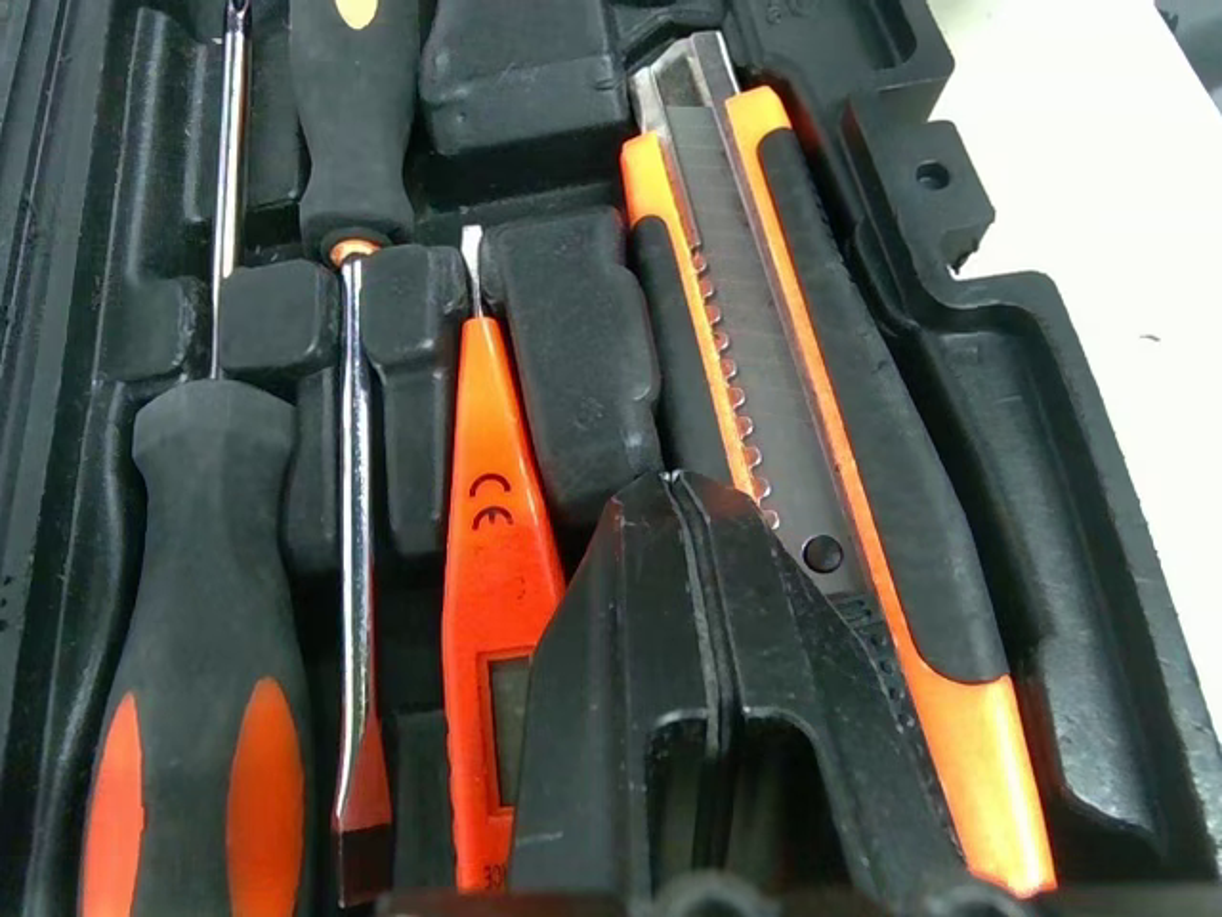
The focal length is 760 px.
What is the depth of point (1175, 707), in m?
0.08
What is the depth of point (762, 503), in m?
0.10
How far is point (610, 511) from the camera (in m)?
0.09
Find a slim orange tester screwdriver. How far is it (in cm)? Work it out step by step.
Position in the image: (503, 562)
Opposite edges: (448, 557), (558, 563)
Apparent size = √((558 − 448)² + (563 − 557)²) = 110 px
Real size ≈ 1.5 cm
Distance = focal length × real size / apparent size = 760 × 1.5 / 110 = 10.4 cm
